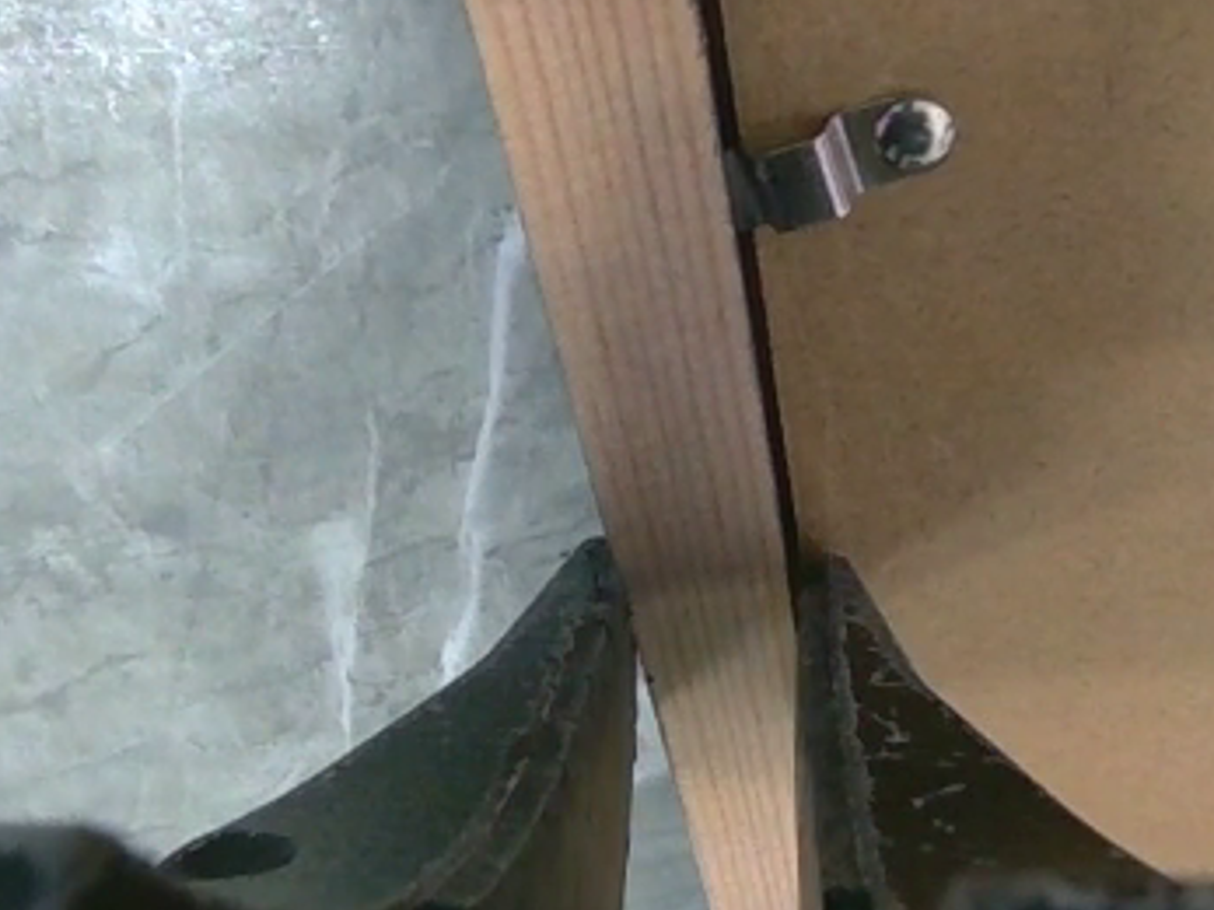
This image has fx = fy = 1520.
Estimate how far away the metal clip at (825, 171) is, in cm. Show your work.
Actual size ≈ 1.9 cm
Opposite edges: (730, 206), (954, 124)
Apparent size = √((954 − 730)² + (206 − 124)²) = 239 px
Distance = focal length × actual size ÷ apparent size = 1520 × 1.9 ÷ 239 = 12.1 cm
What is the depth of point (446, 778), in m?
0.088
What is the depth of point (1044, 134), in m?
0.123
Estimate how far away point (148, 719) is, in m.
0.169
